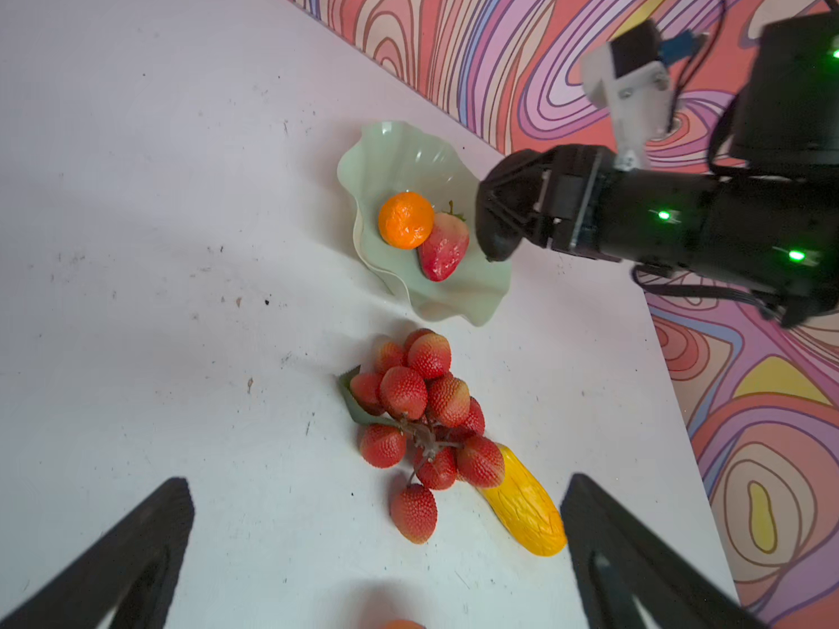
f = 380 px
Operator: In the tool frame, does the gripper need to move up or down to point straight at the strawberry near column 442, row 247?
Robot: Down.
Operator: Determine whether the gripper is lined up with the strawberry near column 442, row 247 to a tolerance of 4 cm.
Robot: No.
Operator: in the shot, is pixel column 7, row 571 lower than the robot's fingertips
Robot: Yes.
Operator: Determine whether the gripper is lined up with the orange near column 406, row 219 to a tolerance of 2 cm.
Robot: No.
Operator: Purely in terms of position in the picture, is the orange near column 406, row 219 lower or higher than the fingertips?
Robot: Higher.
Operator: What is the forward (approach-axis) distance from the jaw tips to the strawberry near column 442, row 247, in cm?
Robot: Around 33.0 cm.
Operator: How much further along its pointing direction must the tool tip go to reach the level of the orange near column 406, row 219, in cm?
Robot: Around 32.4 cm.
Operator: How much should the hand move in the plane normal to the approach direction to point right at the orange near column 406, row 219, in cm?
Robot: Right 4.3 cm, down 3.1 cm.
